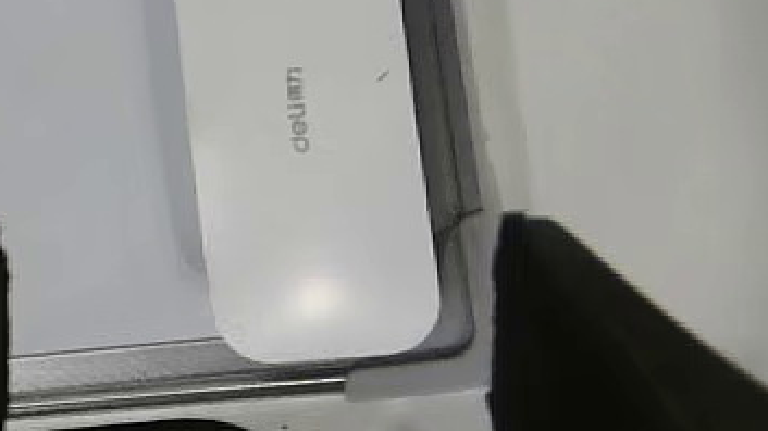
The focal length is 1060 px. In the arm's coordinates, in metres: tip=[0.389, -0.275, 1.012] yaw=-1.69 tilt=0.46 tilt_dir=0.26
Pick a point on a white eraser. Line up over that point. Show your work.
White eraser: at (303, 114)
Spot straight below the gripper: (346, 162)
Offset right in the image ≈ -0.011 m
Offset up in the image ≈ 0.013 m
Image right, in the arm's axes = (cos(yaw), sin(yaw)) = (cos(-1.69), sin(-1.69)) = (-0.119, -0.993)
Image up, in the arm's axes = (-sin(yaw), cos(yaw)) = (0.993, -0.119)
Move = offset right · image right + offset up · image up = -0.011 · (-0.119, -0.993) + 0.013 · (0.993, -0.119) = (0.014, 0.009) m
Target = tip + move = (0.389, -0.275) + (0.014, 0.009) = (0.403, -0.266) m
Length of the move = √(0.014² + 0.009²) = 0.017 m
Already lined up (within 0.02 m)? 0.017 < 0.02, so yes
